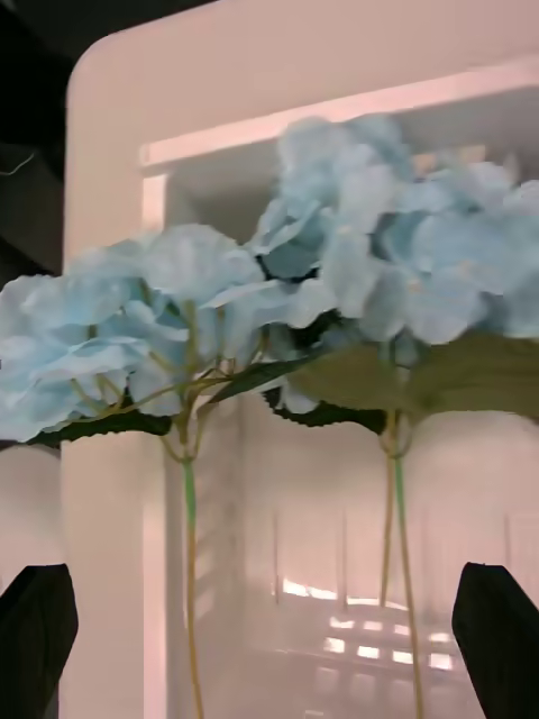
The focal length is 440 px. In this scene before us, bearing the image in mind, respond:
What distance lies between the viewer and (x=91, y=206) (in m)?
0.42

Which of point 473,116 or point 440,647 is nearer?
point 473,116

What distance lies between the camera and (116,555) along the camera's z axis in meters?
0.38

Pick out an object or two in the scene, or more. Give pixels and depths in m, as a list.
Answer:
- white tray (111, 136): 0.417 m

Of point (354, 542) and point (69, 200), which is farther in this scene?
point (69, 200)

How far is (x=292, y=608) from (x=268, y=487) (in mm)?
89

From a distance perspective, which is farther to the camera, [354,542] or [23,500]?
[23,500]

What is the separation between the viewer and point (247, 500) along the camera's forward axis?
339 millimetres

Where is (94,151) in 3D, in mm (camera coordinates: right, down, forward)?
(-166, -202, 421)

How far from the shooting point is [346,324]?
21.1 cm

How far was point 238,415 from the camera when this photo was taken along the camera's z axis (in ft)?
1.12

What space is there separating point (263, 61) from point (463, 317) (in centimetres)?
31.3

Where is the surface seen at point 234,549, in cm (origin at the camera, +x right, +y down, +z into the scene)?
(-2.4, 14.1, 32.4)

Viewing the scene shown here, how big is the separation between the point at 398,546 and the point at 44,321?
265 millimetres

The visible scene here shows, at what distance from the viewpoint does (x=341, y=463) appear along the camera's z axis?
0.32 meters

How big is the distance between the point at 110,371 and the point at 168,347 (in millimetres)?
27

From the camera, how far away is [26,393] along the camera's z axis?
0.18 m

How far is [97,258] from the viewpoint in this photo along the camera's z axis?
196 millimetres
